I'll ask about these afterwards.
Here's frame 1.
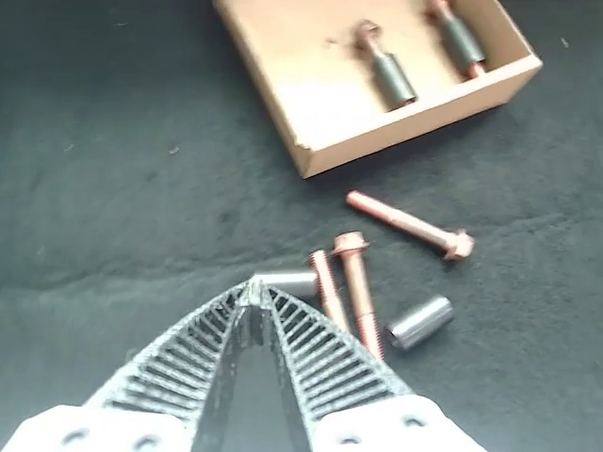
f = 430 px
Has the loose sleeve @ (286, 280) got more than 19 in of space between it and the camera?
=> no
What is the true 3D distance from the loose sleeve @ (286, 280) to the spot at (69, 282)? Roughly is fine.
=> 4 in
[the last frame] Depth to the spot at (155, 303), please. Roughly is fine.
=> 9 in
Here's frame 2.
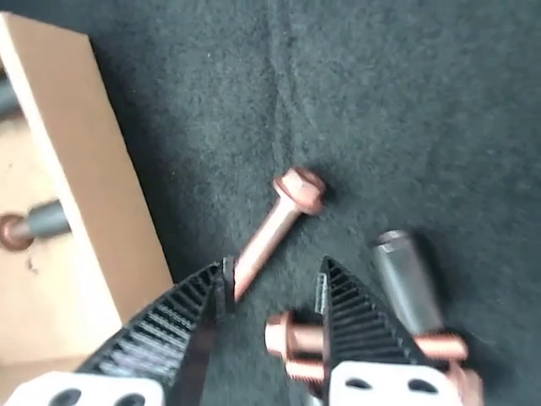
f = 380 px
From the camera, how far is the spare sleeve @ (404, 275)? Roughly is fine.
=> 6 in
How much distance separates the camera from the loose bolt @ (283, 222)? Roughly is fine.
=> 6 in
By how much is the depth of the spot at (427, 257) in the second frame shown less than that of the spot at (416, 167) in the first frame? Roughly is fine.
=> 4 in
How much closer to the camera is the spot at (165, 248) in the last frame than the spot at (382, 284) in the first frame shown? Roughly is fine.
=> 2 in
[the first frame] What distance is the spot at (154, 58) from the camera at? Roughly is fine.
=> 10 in
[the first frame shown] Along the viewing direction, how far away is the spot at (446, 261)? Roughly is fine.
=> 10 in
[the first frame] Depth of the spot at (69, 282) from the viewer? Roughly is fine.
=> 9 in
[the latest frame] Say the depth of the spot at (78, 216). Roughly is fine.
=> 6 in
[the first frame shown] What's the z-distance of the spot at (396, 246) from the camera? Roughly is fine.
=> 10 in
